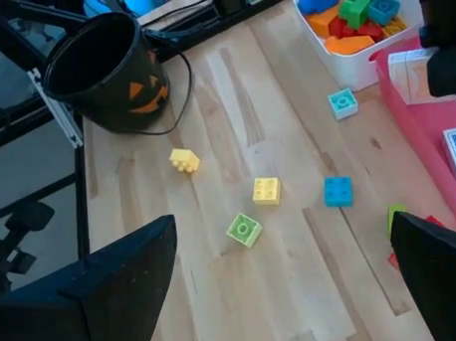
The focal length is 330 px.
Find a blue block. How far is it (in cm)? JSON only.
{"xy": [339, 193], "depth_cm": 39.6}
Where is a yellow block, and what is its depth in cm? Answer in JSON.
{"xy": [266, 184], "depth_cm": 43.2}
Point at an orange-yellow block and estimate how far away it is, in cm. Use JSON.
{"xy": [347, 45], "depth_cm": 48.9}
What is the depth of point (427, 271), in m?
0.09
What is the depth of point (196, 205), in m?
0.47
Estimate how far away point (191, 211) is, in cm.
47.0
